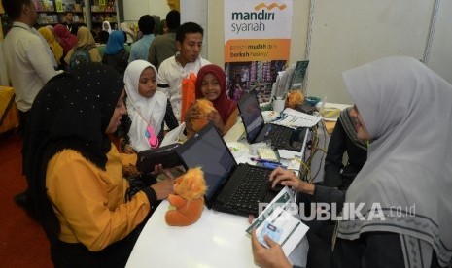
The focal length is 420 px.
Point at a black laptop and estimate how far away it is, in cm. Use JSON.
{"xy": [226, 174], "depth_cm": 164.3}
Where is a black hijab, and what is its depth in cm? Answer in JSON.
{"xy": [68, 128], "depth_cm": 130.7}
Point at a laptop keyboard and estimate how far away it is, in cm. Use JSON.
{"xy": [251, 189], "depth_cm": 154.3}
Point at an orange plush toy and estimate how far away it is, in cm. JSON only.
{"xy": [187, 198], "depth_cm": 132.7}
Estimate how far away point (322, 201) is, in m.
1.640
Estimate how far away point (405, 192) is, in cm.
116.1
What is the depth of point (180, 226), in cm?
136.8
